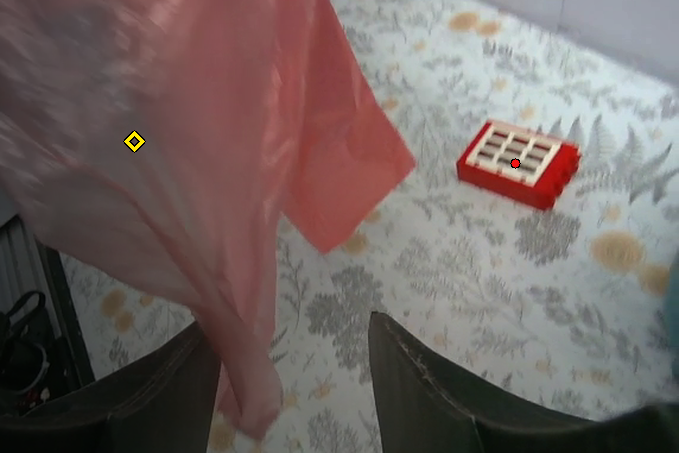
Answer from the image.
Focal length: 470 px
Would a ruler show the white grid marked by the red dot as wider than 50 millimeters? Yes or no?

yes

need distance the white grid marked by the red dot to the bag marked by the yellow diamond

418 millimeters

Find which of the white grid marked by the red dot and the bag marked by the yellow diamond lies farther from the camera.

the white grid

